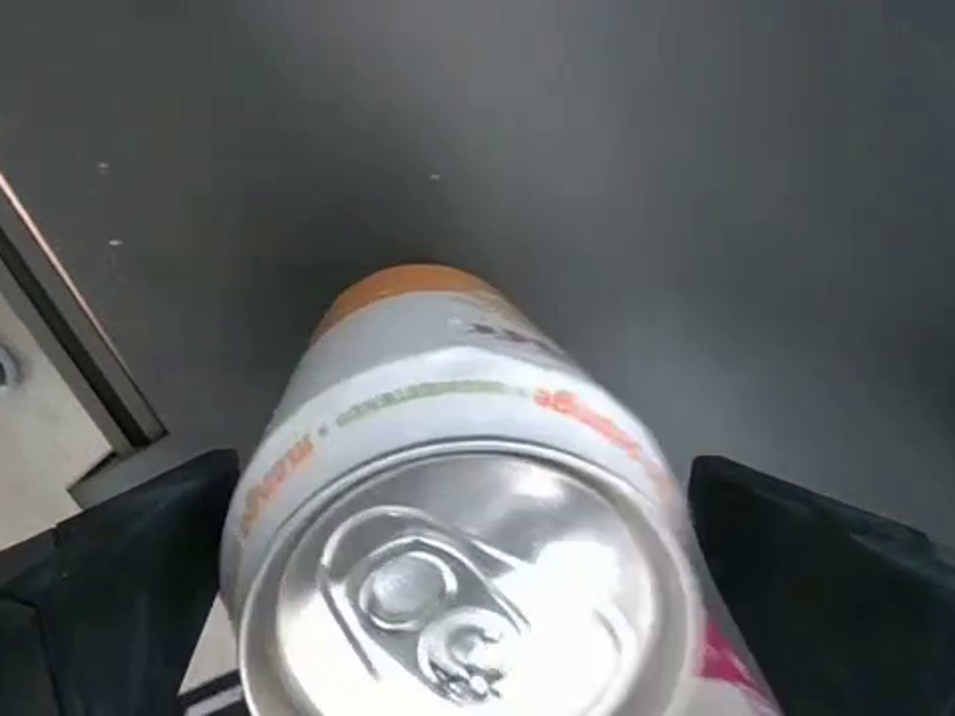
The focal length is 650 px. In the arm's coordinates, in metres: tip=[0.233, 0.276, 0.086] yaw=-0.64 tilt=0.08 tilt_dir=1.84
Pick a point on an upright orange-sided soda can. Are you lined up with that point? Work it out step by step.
Upright orange-sided soda can: pixel (454, 518)
Where the gripper would land: (470, 474)
Offset right in the image ≈ -0.002 m
Offset up in the image ≈ 0.003 m
Image right, in the arm's axes = (cos(yaw), sin(yaw)) = (cos(-0.64), sin(-0.64)) = (0.802, -0.597)
Image up, in the arm's axes = (-sin(yaw), cos(yaw)) = (0.597, 0.802)
Move = offset right * image right + offset up * image up = -0.002 * (0.802, -0.597) + 0.003 * (0.597, 0.802) = (0.000, 0.004) m
Target = tip + move = (0.233, 0.276) + (0.000, 0.004) = (0.233, 0.280) m
Distance to move = sqrt(0.000^2 + 0.004^2) = 0.004 m
Lined up (within 0.02 m)? 0.004 < 0.02, so yes
